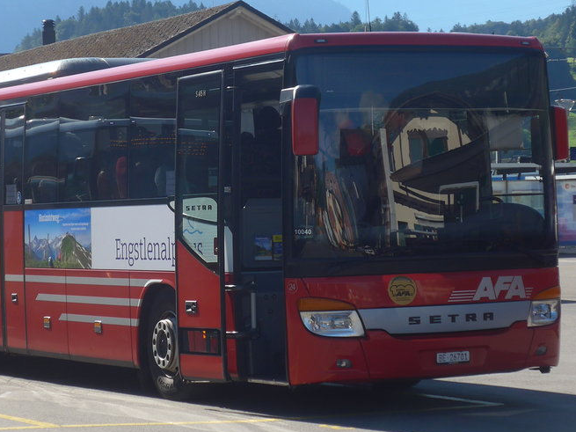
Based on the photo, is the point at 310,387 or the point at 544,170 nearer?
the point at 544,170

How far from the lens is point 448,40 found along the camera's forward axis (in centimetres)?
1051

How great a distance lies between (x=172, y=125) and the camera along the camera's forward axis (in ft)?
37.8

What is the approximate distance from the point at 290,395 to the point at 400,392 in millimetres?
1020

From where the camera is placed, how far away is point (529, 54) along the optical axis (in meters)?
10.8

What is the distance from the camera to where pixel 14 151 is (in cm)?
1414

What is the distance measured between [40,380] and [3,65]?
1420 inches

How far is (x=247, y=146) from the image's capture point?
10.7 m

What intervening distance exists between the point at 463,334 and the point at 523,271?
72cm

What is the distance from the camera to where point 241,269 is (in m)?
10.6

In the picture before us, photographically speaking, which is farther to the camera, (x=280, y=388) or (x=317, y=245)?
(x=280, y=388)

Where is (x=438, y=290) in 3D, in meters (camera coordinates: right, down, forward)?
(1.15, 0.57, 10.20)

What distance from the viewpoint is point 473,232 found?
34.0 ft

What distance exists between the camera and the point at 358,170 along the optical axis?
10006 millimetres

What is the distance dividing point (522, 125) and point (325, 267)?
2.05 meters

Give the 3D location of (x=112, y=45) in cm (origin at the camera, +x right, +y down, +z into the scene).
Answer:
(-567, -551, 4200)

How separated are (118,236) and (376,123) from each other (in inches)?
129

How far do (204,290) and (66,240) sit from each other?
2654mm

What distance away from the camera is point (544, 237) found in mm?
10614

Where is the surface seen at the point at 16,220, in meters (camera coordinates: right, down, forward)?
(-2.94, 0.05, 14.06)
